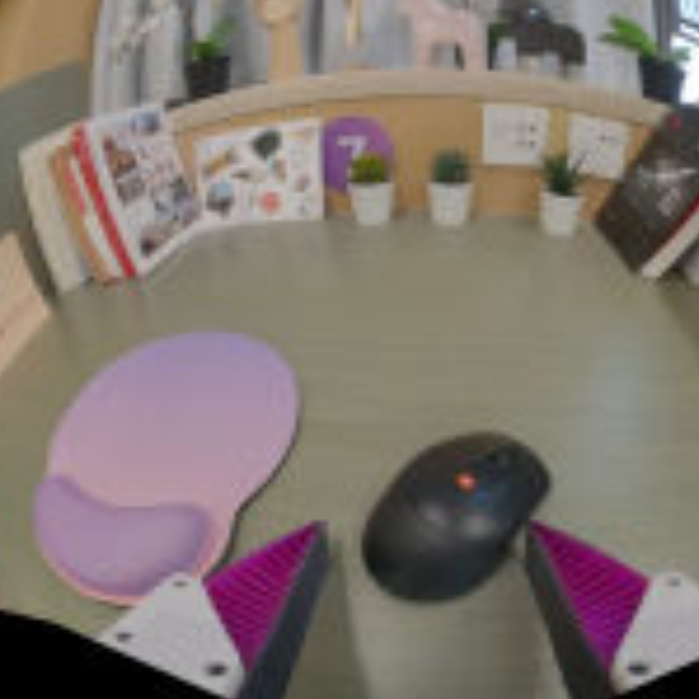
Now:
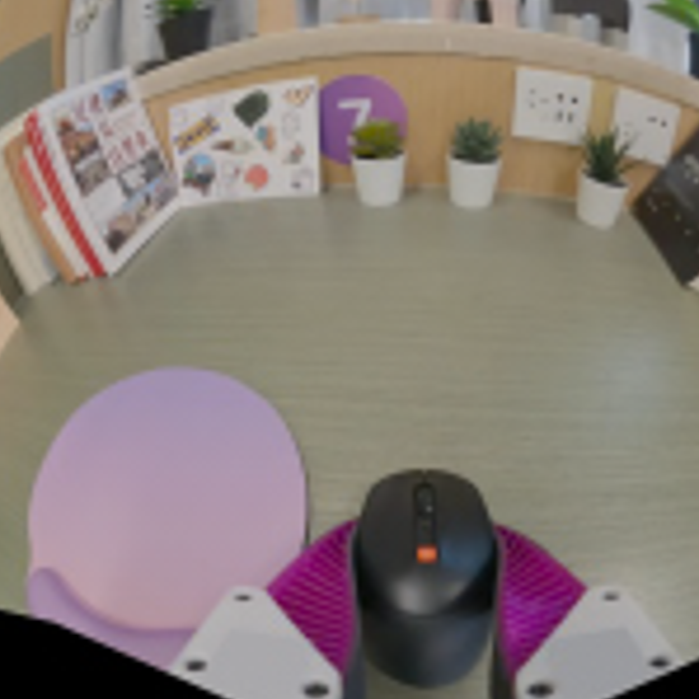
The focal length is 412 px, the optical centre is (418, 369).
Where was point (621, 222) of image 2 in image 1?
[581, 231]
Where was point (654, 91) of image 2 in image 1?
[604, 113]
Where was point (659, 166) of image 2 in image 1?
[613, 180]
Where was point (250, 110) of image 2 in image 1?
[265, 145]
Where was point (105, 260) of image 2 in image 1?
[137, 262]
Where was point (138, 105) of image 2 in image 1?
[168, 136]
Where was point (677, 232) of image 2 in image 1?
[629, 230]
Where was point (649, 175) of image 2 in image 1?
[606, 190]
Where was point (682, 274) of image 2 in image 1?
[633, 264]
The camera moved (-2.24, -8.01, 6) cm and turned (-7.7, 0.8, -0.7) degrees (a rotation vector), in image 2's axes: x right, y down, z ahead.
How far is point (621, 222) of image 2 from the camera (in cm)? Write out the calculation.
Same point in image 1: (581, 231)
Lens distortion: too large to triangulate
Depth ≈ 43.6 cm
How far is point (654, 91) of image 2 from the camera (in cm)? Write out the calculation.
Same point in image 1: (604, 113)
Lens distortion: too large to triangulate
Depth ≈ 33.6 cm
